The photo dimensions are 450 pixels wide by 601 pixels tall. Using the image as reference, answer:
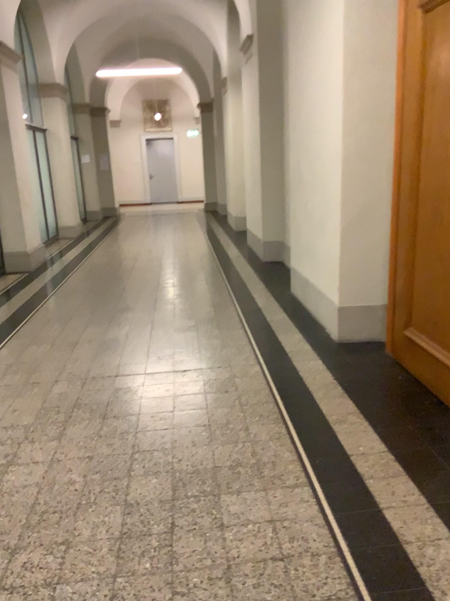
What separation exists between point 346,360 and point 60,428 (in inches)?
77.0

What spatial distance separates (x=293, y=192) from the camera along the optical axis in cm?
484

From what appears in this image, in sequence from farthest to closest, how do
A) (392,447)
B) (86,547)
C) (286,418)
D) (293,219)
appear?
(293,219) > (286,418) > (392,447) > (86,547)

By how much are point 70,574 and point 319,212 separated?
10.8ft

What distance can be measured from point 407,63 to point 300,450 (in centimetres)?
243

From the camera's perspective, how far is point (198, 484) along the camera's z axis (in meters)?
2.30

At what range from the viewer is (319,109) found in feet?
13.2

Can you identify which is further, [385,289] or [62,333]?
[62,333]

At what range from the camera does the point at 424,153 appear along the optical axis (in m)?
2.92

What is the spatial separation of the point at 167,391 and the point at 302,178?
2.37 meters

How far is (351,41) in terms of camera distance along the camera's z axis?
3455mm

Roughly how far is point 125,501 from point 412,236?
7.28ft

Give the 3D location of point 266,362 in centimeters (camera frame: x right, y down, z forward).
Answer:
(29, 44, 364)

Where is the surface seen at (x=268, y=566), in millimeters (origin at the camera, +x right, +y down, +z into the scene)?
(154, 931, 1808)

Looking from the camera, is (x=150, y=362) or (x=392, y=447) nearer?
(x=392, y=447)

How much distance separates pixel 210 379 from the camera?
3385 millimetres

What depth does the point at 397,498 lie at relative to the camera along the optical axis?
7.01ft

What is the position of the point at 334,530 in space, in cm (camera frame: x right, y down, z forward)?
(42, 88, 197)

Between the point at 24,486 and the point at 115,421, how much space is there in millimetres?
660

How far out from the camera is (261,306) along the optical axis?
15.8 feet

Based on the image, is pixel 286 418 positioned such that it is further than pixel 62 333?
No

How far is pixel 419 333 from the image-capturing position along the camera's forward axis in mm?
3198

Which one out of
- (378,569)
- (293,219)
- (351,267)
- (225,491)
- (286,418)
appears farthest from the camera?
(293,219)
